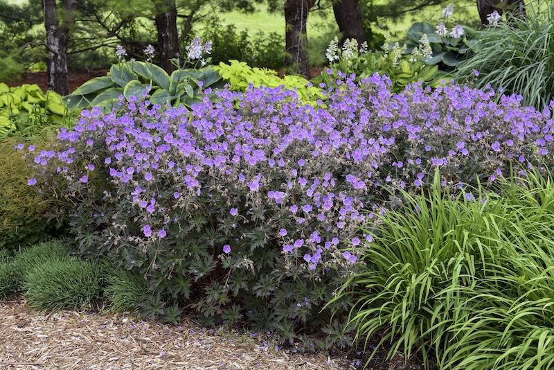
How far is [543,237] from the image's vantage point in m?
2.62

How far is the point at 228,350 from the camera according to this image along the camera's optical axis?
276cm

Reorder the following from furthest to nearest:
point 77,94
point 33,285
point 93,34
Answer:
1. point 93,34
2. point 77,94
3. point 33,285

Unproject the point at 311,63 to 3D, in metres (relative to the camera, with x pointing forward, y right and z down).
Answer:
(6.68, 0.41, -1.45)

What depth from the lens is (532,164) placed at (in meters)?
3.48

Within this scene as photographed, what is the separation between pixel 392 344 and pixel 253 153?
48.1 inches

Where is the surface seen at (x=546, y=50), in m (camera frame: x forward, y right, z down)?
(4.92, 2.37, -1.19)

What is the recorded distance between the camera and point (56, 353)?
2.71 meters

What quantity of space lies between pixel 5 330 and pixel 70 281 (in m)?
0.41

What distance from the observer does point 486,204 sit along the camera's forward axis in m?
2.92

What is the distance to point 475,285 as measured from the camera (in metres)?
2.57

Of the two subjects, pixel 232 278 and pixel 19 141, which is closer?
pixel 232 278

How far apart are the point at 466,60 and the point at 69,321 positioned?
14.3ft

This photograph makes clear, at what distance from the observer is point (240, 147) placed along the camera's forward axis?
9.85ft

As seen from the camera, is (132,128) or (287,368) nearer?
(287,368)

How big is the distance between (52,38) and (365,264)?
5.05 m

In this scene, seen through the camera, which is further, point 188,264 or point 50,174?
point 50,174

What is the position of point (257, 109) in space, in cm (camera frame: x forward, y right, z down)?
(346, -12, -46)

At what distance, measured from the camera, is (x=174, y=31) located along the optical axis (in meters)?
7.52

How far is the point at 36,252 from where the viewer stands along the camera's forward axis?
3.57 m

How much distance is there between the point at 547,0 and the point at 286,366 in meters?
4.75

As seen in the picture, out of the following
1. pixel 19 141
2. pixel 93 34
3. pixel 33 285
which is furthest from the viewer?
pixel 93 34

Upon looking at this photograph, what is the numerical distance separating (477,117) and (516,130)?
0.78 feet
